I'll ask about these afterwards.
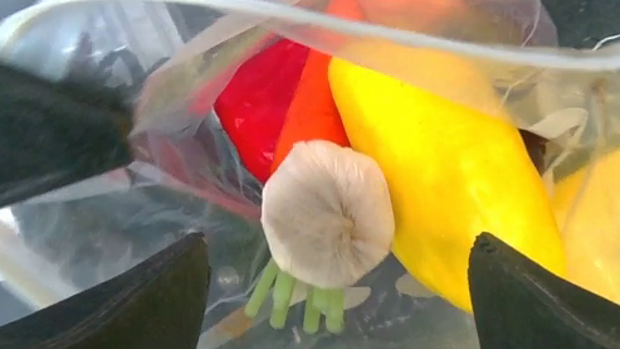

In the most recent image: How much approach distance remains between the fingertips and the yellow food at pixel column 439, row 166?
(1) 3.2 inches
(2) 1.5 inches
(2)
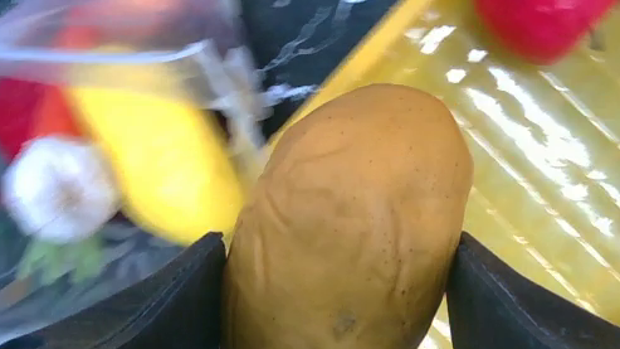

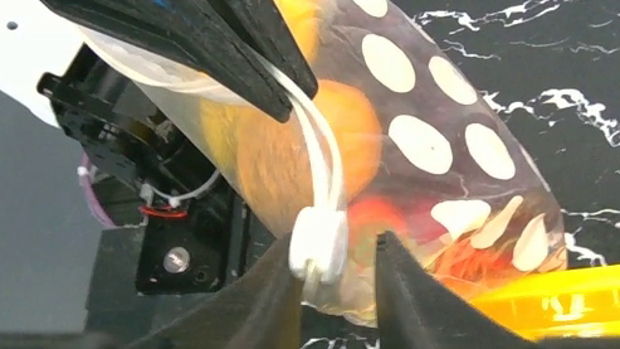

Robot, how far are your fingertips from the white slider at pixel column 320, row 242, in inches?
1.1 inches
